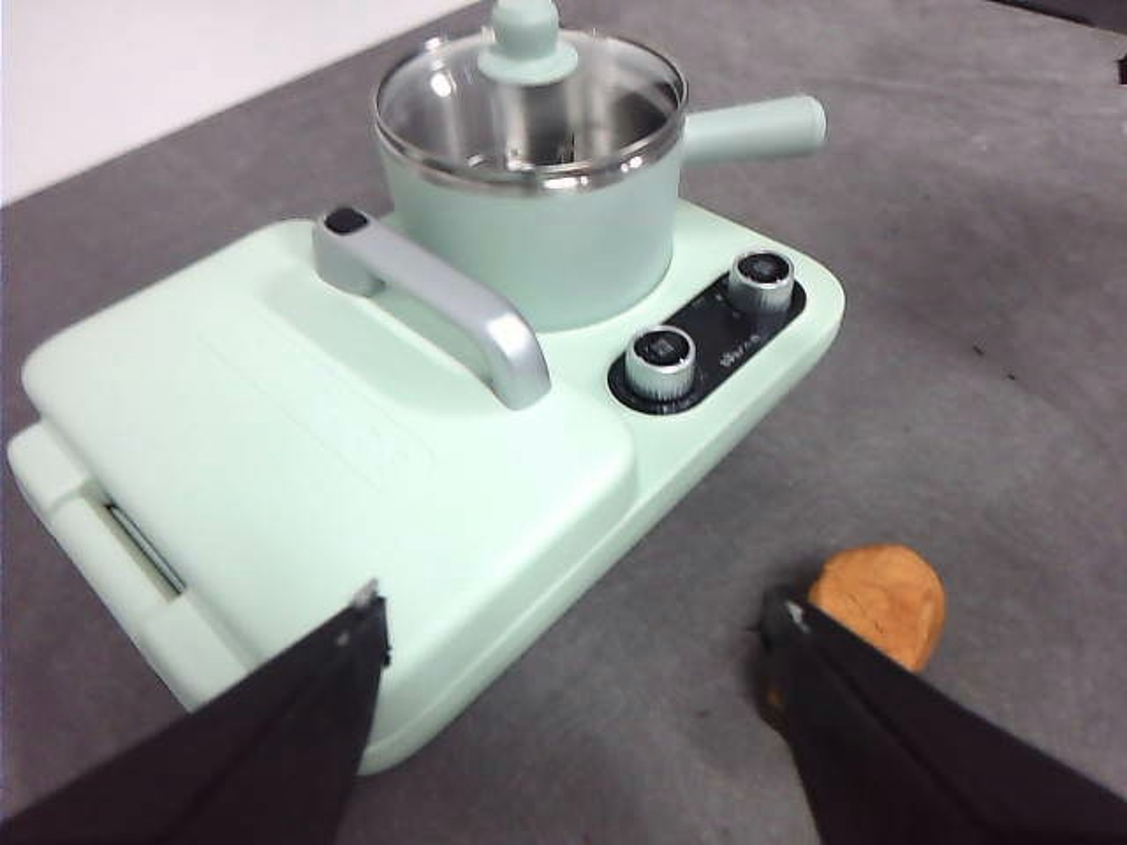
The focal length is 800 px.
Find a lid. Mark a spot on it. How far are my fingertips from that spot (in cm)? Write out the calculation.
Where the fingertips would meet: pixel (583, 614), depth ~ 12.3 cm
Lid: pixel (525, 104), depth ~ 39.2 cm
Ahead = object depth - fingertip depth = 39.2 - 12.3 = 26.9 cm
Right of the fingertips ~ -2.6 cm
Down from the fingertips ~ -18.5 cm
Straight-line distance = sqrt(ahead**2 + right**2 + down**2) = sqrt(26.9**2 + (-2.6)**2 + (-18.5)**2) = 32.8 cm
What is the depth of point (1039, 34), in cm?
77.3
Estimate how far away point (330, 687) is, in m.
0.098
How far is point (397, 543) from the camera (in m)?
0.296
